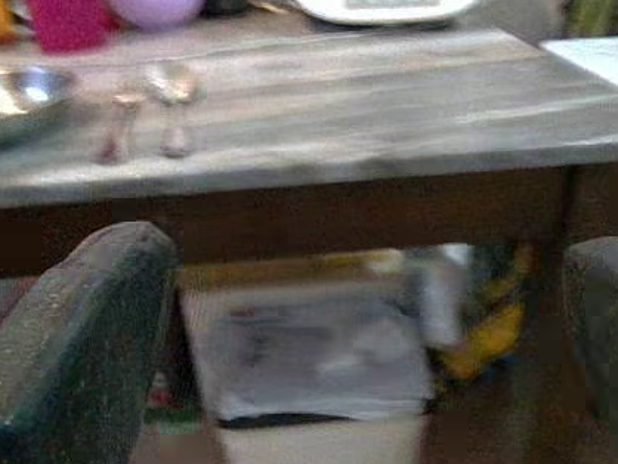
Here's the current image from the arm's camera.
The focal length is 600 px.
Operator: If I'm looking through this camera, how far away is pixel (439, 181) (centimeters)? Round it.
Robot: about 43 cm
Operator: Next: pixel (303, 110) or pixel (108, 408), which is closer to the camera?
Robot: pixel (108, 408)
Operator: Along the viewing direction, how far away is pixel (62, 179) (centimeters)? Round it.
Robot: about 40 cm
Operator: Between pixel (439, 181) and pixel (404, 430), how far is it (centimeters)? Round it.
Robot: about 55 cm
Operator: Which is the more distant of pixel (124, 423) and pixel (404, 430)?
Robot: pixel (404, 430)
